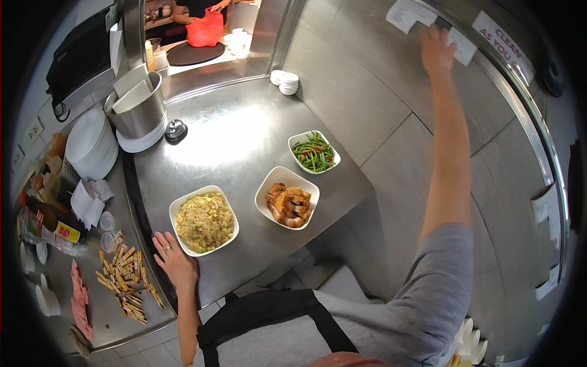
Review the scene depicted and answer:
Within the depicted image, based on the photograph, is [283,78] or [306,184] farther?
[283,78]

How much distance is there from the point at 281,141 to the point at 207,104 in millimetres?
328

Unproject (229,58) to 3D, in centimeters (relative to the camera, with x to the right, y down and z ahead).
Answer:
(-38.6, -74.4, 83.4)

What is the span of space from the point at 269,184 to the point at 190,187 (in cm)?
22.0

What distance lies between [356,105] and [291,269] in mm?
1166

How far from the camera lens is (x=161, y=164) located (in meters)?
0.450

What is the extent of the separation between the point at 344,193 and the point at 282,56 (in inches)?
26.76

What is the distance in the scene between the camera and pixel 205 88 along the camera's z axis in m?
0.629

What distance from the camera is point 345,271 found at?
0.923 m

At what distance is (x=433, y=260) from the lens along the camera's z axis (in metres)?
0.165

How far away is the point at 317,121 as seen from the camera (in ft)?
2.461

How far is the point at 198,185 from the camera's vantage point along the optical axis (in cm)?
46.2

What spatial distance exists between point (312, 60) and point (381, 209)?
2.144 feet

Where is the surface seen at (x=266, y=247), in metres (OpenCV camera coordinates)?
(-0.077, 0.149, 0.451)

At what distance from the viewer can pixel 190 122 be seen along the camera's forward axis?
54.9cm

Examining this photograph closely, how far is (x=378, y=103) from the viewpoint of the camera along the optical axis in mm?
503

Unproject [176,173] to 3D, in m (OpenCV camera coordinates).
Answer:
(-0.340, -0.040, 0.452)

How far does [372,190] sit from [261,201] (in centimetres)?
43.6

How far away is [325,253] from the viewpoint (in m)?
1.170
